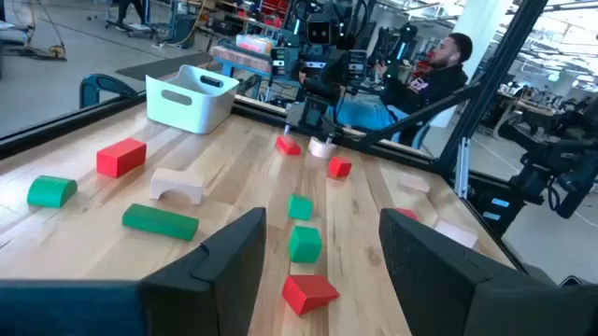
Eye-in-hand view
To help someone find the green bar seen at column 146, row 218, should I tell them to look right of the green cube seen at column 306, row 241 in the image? no
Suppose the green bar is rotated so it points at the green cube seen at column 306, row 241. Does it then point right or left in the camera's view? right
